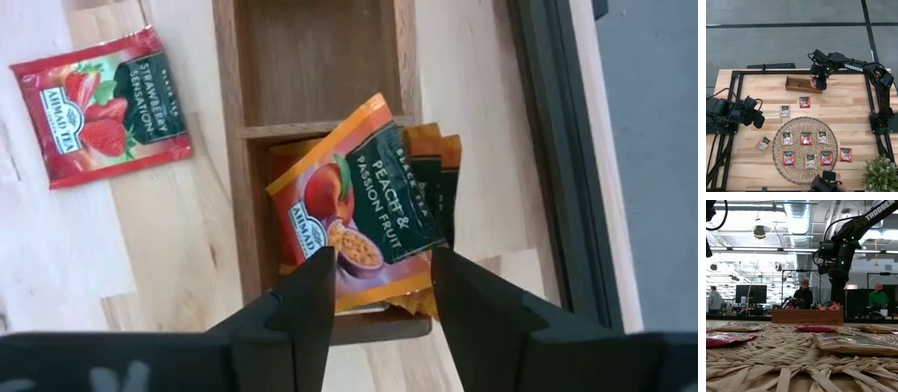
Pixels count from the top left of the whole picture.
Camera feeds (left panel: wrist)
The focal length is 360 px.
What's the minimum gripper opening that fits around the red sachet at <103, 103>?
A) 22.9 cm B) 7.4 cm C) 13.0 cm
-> B
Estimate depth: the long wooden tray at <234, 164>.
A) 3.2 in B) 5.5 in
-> B
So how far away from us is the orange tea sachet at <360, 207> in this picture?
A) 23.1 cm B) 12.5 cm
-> B
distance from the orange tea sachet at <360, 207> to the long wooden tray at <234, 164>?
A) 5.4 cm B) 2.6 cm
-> A
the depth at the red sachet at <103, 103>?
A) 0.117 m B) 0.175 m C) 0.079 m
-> B
